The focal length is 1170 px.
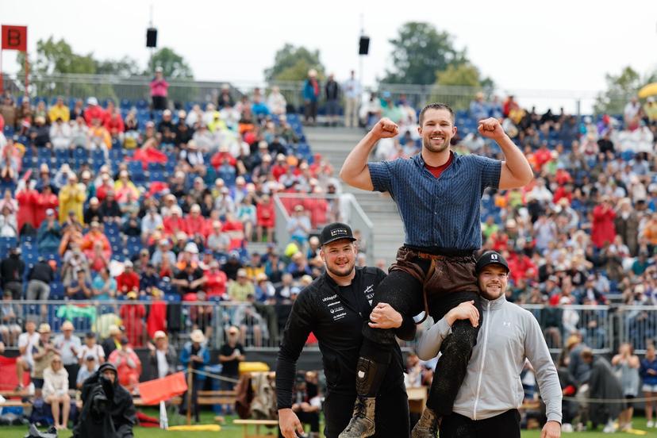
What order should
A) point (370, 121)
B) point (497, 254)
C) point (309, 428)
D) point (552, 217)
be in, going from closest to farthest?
point (497, 254), point (309, 428), point (552, 217), point (370, 121)

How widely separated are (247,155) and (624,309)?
799 cm

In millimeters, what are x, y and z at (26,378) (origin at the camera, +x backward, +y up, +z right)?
(-15562, -2118, -4000)

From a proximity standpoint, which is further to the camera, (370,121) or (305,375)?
(370,121)

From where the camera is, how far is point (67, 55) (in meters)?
59.6

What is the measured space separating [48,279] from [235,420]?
488 cm

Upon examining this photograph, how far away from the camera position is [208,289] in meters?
17.5

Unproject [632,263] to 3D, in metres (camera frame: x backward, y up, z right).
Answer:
(-20.61, -0.79, 5.34)

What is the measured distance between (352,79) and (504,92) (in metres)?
3.82

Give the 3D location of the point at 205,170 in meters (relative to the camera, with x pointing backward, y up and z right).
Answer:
(-21.44, 0.89, -2.25)

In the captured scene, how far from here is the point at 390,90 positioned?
28.1 m

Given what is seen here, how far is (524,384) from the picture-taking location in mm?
16219

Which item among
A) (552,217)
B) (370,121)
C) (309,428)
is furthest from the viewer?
(370,121)

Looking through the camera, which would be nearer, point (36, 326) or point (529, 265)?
point (36, 326)

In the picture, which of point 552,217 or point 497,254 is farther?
point 552,217

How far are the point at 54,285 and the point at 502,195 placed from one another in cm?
911

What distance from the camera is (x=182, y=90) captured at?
88.0 ft

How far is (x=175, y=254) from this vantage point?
1834cm

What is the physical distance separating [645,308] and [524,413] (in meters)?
3.19

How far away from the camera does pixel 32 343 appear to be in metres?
15.7

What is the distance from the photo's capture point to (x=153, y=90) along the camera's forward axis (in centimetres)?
2438

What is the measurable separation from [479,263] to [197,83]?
21.0 m

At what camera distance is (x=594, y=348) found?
1786 centimetres
